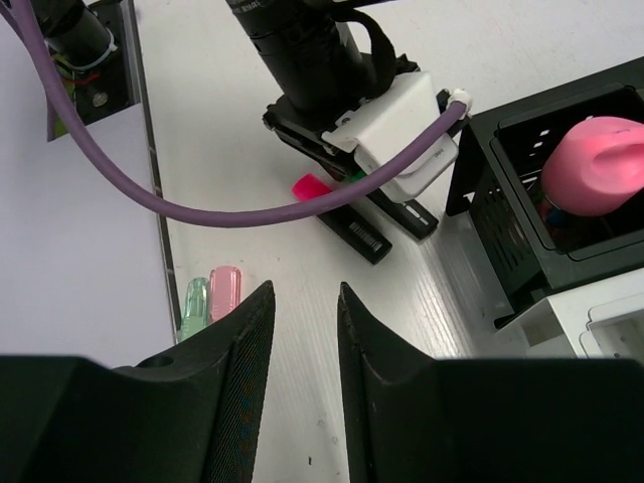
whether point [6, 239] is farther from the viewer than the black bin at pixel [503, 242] Yes.
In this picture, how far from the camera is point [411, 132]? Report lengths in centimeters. 20.5
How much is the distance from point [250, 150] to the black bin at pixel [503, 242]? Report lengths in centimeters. 26.2
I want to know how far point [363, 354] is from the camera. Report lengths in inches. 3.3
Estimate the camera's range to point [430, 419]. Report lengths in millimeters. 39
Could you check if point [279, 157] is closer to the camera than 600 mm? Yes.
